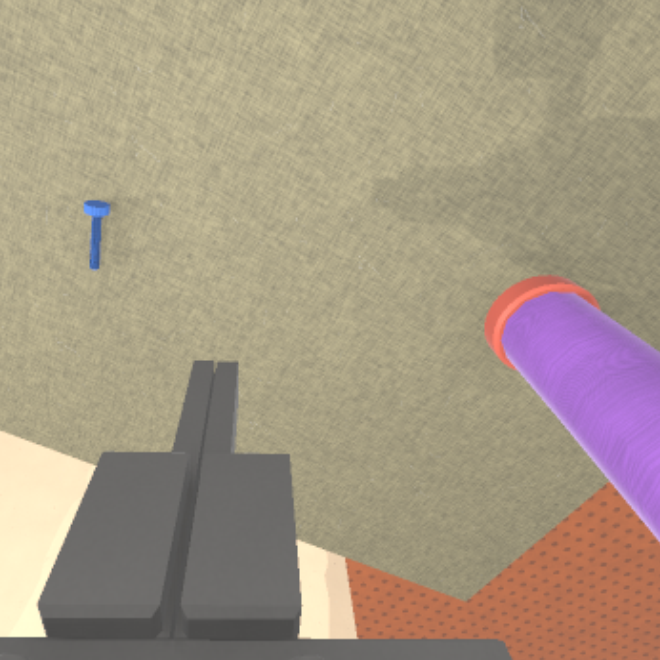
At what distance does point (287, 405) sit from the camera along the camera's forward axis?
0.442 meters

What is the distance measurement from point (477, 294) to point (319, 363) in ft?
0.505

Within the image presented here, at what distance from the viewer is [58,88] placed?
26.5cm

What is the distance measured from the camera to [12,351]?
1.218 ft

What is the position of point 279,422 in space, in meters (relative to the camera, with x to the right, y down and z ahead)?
(-0.058, 0.092, 0.452)

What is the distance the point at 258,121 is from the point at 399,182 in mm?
120

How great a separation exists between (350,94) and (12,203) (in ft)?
0.919

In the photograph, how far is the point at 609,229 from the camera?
1.263 ft

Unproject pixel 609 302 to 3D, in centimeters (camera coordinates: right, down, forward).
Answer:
(23.8, -2.8, 42.3)

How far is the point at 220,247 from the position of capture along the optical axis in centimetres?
34.6

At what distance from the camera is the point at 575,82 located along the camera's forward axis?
12.56 inches

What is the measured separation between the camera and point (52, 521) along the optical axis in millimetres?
625

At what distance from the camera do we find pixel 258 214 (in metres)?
0.336
